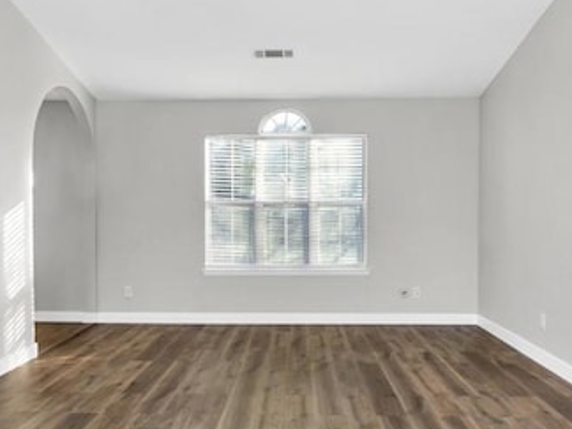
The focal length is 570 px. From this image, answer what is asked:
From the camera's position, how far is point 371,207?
247 inches

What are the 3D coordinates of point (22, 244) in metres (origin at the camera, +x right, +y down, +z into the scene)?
(-2.04, 0.24, 4.40)

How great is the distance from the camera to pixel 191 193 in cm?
629

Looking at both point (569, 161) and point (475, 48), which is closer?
point (569, 161)

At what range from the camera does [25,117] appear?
4.49 m

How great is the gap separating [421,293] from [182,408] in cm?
361

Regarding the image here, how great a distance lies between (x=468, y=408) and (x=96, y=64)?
433 cm

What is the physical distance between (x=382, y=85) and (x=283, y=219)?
5.76ft

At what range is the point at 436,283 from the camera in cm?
621

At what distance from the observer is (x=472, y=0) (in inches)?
173

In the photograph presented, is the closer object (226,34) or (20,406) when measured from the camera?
(20,406)

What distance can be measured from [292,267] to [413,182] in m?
1.61

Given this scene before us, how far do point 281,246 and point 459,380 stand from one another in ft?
9.31

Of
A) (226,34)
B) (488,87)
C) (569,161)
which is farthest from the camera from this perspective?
(488,87)

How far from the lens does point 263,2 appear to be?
4392 mm

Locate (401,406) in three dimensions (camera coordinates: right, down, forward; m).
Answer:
(0.68, 1.13, 3.33)

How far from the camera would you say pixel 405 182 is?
626 centimetres

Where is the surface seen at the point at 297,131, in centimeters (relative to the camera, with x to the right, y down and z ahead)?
(12, -91, 636)

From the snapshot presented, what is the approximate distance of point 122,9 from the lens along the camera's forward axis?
4472 mm

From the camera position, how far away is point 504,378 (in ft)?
13.0

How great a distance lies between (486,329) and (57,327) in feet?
14.6

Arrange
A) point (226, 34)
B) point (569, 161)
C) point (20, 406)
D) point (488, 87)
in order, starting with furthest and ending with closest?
point (488, 87) > point (226, 34) > point (569, 161) > point (20, 406)

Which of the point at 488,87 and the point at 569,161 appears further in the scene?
the point at 488,87
